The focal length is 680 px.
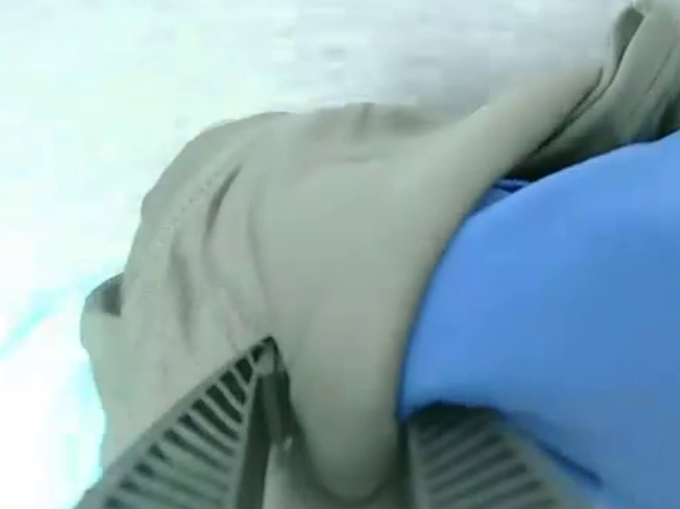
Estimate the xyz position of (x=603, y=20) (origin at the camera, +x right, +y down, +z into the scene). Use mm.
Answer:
(126, -112, 321)

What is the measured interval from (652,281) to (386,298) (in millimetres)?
42

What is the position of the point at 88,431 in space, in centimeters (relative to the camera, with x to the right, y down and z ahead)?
(-12.0, 8.4, 33.3)

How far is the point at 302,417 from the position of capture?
12.0cm

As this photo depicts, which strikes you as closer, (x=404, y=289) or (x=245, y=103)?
(x=404, y=289)

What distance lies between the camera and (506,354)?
0.349 feet

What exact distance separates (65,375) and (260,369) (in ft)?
0.848

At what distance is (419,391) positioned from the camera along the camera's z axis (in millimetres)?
108

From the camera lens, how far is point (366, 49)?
1.127ft

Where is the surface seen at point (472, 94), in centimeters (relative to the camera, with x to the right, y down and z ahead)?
(6.4, -7.8, 32.8)

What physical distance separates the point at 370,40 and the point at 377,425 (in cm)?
27.1

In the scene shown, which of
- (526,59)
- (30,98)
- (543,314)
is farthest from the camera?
(30,98)

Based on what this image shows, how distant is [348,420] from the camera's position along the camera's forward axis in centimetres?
11.3

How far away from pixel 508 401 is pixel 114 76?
32.4cm

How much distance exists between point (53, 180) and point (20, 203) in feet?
0.070

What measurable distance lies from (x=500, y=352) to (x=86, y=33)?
1.127 feet

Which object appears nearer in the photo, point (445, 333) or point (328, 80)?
point (445, 333)

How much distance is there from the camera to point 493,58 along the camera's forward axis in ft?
1.081

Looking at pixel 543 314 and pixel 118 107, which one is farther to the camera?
pixel 118 107

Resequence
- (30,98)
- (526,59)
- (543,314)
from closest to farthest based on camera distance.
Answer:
(543,314)
(526,59)
(30,98)

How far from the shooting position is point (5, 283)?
0.362m

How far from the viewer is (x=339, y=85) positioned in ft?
1.128

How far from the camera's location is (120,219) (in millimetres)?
354
